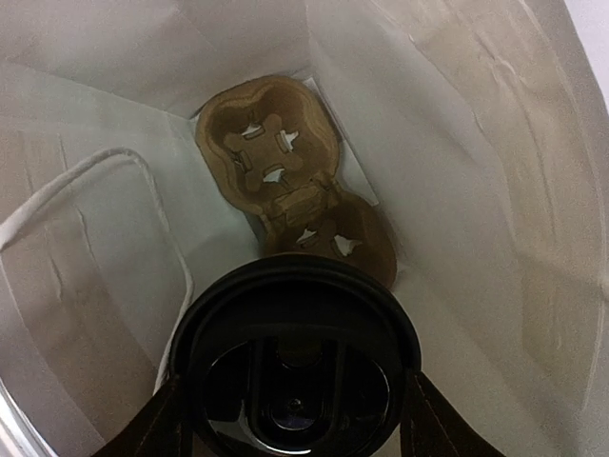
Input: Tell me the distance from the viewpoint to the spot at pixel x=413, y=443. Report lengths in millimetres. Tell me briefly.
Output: 73 mm, roughly.
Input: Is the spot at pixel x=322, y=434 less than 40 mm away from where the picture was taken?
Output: No
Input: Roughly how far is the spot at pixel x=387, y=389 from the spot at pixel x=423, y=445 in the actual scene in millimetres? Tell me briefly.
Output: Straight line: 20 mm.
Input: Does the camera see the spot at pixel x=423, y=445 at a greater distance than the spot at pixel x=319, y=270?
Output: No
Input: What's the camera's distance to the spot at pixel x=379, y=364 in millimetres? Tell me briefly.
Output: Looks like 82 mm.
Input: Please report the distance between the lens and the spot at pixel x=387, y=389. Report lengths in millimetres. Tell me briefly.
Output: About 84 mm from the camera.
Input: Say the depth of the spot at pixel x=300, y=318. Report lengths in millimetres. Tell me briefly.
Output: About 82 mm from the camera.
